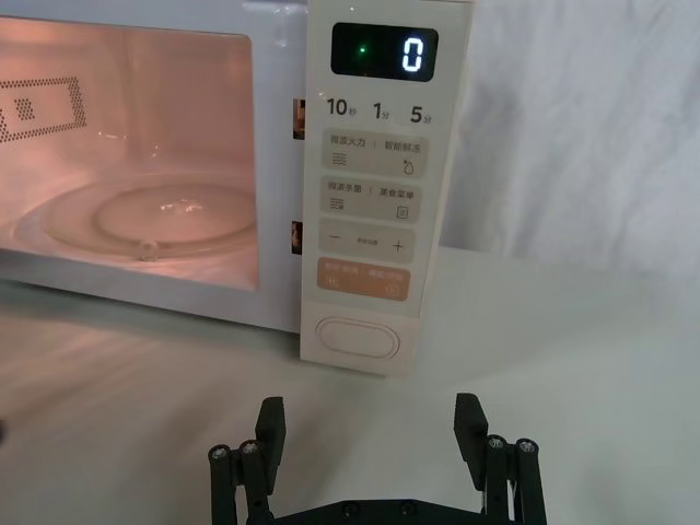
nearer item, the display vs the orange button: the display
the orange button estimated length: 2 inches
